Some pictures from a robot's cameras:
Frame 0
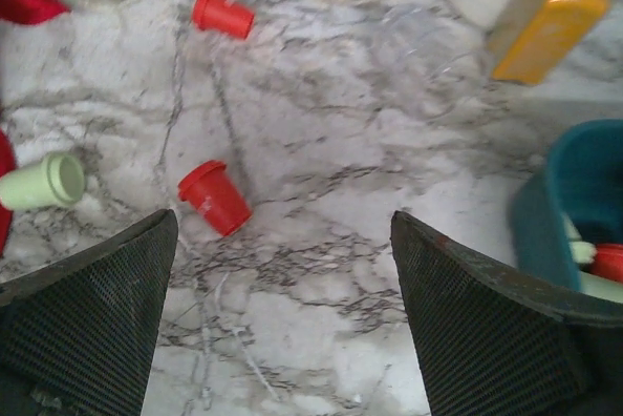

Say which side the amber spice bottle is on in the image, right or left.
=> Right.
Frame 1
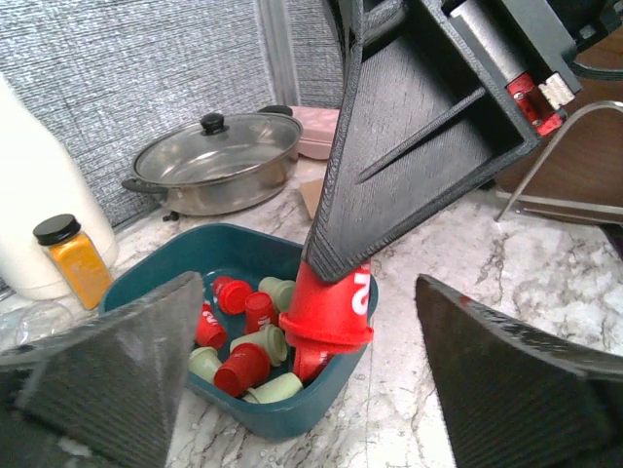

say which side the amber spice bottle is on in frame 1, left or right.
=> Left.
